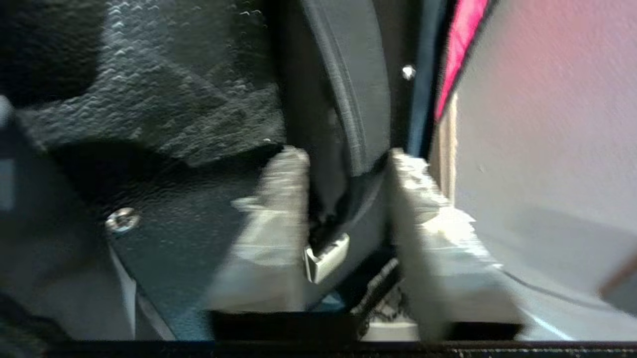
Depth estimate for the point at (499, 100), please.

That's 38.6 cm.

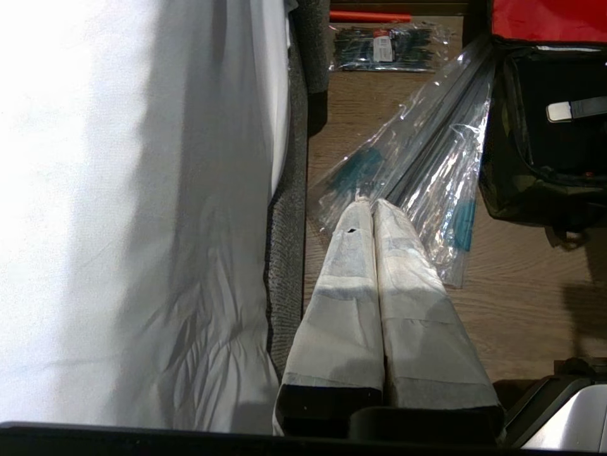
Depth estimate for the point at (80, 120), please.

That's 18.4 cm.

